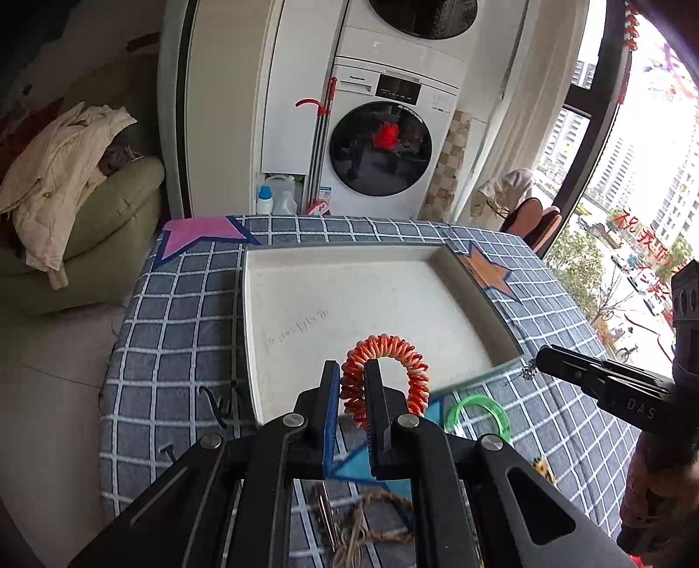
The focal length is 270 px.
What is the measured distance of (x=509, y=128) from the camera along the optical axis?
0.93m

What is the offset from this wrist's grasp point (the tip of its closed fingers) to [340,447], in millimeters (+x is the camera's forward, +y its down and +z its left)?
(74, 91, 10)

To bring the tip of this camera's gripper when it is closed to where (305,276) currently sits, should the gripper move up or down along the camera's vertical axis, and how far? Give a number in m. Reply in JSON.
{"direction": "up", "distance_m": 0.063}

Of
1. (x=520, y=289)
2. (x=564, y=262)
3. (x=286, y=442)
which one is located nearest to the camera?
(x=286, y=442)

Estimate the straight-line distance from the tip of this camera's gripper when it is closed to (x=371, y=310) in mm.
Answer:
186

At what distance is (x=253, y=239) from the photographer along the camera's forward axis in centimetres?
37.0

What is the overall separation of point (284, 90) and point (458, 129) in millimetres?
884

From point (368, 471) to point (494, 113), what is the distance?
1738mm

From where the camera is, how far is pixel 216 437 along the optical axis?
0.210ft

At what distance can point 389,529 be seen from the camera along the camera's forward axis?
157 millimetres

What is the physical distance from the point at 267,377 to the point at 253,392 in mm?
42

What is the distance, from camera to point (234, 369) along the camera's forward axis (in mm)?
233

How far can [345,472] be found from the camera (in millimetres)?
189

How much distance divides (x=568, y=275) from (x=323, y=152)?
379.7cm

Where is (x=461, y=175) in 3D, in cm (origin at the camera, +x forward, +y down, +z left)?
(135.2, -71.3, -63.0)

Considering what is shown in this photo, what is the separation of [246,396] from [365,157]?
3.923 feet

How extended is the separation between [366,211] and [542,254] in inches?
37.35

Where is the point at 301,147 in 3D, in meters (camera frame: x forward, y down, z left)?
(1.094, -0.704, 0.235)

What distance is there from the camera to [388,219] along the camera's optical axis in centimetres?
47.7

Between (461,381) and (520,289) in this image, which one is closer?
(461,381)

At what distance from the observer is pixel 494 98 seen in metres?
1.06

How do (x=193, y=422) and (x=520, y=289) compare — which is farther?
(x=520, y=289)

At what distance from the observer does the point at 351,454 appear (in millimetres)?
201

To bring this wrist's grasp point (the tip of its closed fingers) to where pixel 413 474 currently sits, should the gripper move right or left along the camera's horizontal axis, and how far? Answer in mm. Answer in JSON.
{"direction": "right", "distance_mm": 17}

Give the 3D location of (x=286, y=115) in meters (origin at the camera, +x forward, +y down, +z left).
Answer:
(0.967, -0.810, 0.290)

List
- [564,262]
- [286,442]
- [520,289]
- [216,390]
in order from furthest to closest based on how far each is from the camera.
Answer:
[564,262] → [520,289] → [216,390] → [286,442]

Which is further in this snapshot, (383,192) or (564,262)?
(564,262)
